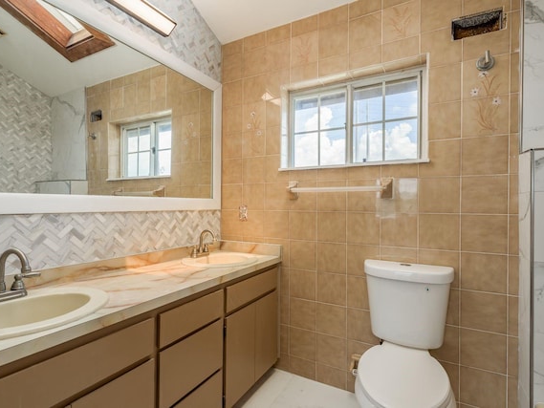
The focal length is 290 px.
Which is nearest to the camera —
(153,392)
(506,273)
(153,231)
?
(153,392)

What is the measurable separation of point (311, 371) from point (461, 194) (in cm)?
145

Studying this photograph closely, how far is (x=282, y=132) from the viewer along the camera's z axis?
204 cm

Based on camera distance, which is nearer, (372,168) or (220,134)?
(372,168)

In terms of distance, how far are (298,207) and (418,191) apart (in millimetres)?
742

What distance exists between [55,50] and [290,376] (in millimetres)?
2292

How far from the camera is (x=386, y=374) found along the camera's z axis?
1.24m

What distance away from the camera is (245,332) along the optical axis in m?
1.66

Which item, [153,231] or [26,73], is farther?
[153,231]

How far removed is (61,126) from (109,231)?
21.8 inches

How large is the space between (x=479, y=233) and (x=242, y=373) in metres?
1.49

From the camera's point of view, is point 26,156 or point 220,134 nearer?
point 26,156

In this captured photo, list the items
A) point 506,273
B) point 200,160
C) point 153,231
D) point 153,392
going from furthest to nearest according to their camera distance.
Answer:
point 200,160
point 153,231
point 506,273
point 153,392

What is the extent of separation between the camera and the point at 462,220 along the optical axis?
1506 millimetres

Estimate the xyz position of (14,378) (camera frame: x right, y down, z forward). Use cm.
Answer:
(-66, 45, 75)

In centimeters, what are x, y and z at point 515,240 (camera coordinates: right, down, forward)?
(122, 18, 141)

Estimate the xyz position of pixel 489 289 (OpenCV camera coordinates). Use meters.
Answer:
(1.12, 0.44, 1.46)

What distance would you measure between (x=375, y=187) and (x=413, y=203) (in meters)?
0.23

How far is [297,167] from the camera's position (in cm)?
197

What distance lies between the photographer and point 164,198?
6.10ft

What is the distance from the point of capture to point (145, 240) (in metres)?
1.74

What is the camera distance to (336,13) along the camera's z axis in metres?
1.85

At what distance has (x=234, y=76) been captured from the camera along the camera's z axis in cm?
223
